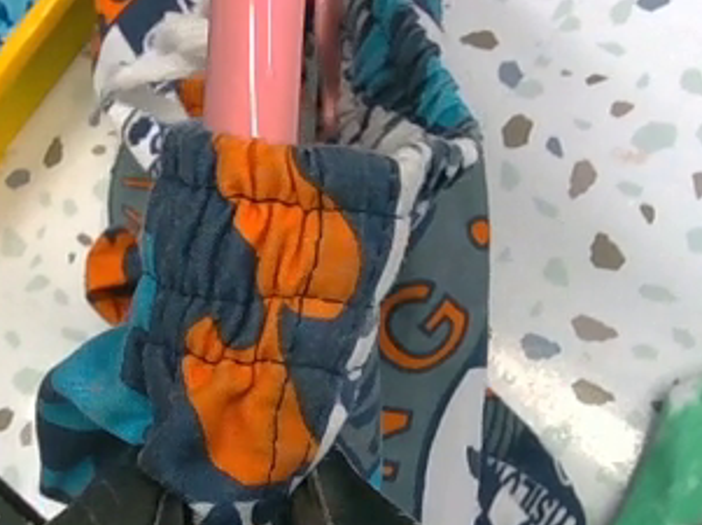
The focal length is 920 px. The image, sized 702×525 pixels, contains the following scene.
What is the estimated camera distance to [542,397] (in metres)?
0.446

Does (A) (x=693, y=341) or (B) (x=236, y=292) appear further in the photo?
(A) (x=693, y=341)

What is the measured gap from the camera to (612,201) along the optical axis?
1.540 feet

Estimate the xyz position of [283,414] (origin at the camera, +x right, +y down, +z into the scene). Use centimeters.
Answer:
(-0.8, 1.7, 10.3)

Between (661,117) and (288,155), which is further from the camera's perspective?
(661,117)

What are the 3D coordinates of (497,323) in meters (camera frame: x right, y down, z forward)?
(0.071, 0.030, 0.459)

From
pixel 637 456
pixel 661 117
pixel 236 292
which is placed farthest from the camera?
pixel 661 117

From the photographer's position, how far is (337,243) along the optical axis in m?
0.105

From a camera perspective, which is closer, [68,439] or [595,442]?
[68,439]

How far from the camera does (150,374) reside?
4.14 inches

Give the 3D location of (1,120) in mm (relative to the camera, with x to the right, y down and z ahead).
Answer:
(-198, -81, 505)

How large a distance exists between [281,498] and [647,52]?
0.438m

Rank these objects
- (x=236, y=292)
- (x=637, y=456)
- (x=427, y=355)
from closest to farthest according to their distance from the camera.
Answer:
(x=236, y=292)
(x=427, y=355)
(x=637, y=456)

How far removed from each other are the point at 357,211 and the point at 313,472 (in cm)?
3.1

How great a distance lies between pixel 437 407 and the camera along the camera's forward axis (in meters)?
0.175

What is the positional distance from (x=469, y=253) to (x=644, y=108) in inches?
13.41

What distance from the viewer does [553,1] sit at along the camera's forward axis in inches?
19.90

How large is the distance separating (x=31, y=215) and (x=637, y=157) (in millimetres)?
327

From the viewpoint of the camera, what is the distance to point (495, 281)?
1.562 feet

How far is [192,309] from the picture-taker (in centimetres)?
10.3

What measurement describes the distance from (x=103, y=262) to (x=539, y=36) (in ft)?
0.840

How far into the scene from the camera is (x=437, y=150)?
0.131m
